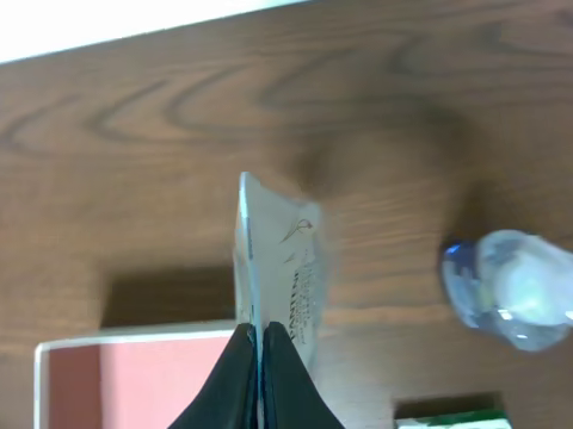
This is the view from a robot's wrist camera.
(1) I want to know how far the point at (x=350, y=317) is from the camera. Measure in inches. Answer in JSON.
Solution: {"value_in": 14.6}
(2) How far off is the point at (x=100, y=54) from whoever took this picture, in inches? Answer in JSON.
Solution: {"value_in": 17.1}
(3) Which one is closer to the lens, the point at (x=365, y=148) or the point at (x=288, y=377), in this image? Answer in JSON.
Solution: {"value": "point at (x=288, y=377)"}
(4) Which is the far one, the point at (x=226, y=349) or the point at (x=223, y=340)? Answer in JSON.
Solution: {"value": "point at (x=223, y=340)"}
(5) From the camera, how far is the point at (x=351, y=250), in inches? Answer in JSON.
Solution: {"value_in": 14.9}
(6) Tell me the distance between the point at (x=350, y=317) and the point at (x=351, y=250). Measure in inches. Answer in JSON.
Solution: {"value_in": 2.5}
